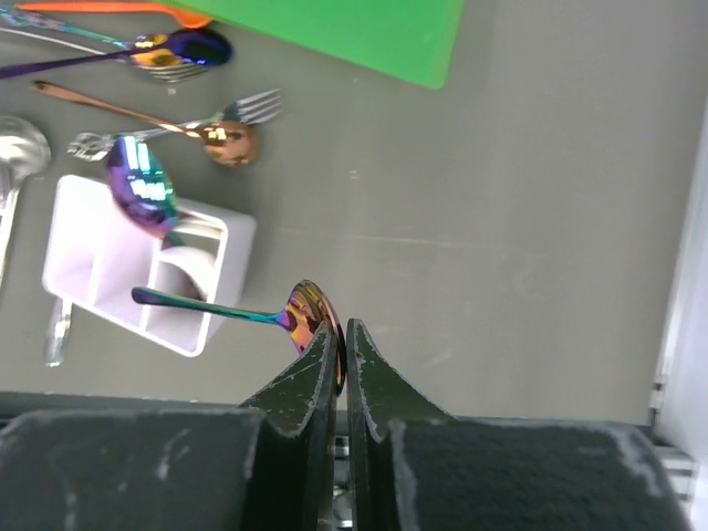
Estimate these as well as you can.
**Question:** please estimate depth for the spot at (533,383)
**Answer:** The camera depth at the spot at (533,383) is 46.0 cm.

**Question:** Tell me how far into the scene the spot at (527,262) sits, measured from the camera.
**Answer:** Measured from the camera, the spot at (527,262) is 43.7 cm away.

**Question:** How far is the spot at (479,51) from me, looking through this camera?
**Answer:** The distance from the camera to the spot at (479,51) is 40.4 cm.

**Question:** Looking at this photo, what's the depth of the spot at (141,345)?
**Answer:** The image puts the spot at (141,345) at a depth of 43.0 cm.

